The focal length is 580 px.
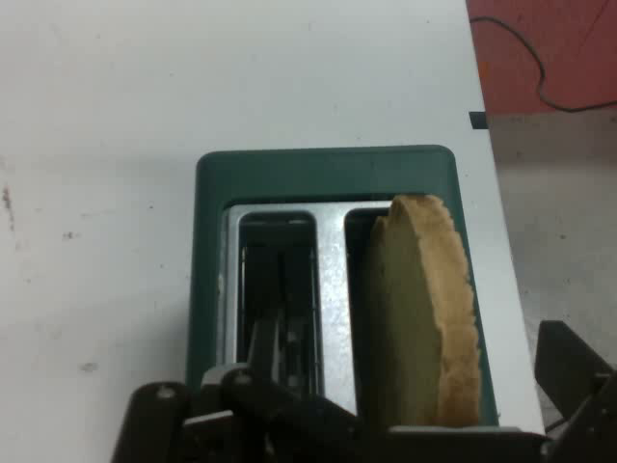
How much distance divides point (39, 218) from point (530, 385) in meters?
0.39

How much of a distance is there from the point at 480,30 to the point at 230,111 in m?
0.67

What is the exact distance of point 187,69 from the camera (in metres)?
0.53

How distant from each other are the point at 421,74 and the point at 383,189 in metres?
0.29

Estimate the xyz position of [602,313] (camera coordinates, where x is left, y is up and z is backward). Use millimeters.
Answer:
(-512, -146, -1029)

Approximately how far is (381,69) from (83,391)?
36.5cm

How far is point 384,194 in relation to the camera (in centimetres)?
28.2

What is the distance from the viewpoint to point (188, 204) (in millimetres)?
473

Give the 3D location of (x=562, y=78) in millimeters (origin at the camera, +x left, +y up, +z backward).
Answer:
(-495, 298, -1150)

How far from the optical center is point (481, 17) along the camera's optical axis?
3.248ft

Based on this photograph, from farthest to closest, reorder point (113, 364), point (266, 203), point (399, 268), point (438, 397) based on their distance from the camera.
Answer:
point (113, 364) > point (266, 203) > point (399, 268) > point (438, 397)

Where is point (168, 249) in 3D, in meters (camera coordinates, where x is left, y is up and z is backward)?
(0.110, -0.014, -0.455)

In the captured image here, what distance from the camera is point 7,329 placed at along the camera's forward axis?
426 mm

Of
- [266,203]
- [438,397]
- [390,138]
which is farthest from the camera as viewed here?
[390,138]

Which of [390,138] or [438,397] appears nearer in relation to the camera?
[438,397]

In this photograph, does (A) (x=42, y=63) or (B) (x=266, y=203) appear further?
(A) (x=42, y=63)

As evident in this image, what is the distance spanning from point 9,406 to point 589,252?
0.99 meters

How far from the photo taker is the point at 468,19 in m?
0.57

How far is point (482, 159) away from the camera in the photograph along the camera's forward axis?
497 millimetres

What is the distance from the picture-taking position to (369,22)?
563 millimetres

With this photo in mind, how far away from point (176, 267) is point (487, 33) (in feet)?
2.64

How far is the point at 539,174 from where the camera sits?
115.4 cm

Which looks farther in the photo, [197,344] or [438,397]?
[197,344]
